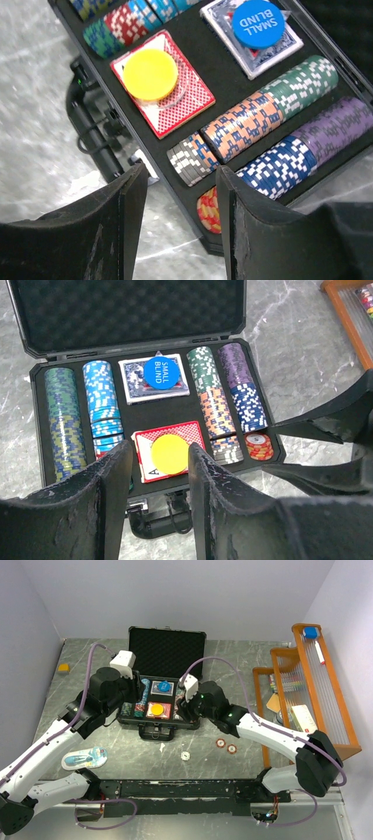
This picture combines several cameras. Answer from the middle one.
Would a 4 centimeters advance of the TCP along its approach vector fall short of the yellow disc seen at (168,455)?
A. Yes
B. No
A
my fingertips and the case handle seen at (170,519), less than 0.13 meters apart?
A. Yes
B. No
B
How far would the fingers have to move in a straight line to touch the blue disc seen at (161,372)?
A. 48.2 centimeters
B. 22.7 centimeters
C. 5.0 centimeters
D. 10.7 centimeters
B
